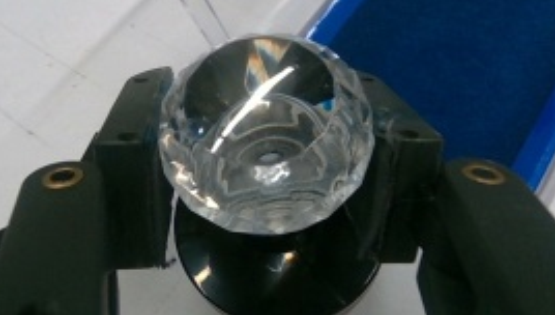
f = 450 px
Say whether the spot at pixel x=404, y=289 sits closer to the lens than the spot at pixel x=392, y=15 does. True or false?
True.

Say the depth of the spot at pixel x=371, y=293. Reply in plain English.
The camera sees the spot at pixel x=371, y=293 at a depth of 13.8 centimeters.

What's the camera depth reading for the spot at pixel x=531, y=32? Reply in plain English.
The camera depth at the spot at pixel x=531, y=32 is 15.4 centimeters.

Can you estimate how far the spot at pixel x=371, y=293 is from the spot at pixel x=404, y=289? Reply in plain English.
The actual distance between the spot at pixel x=404, y=289 and the spot at pixel x=371, y=293 is close to 1.0 centimeters.

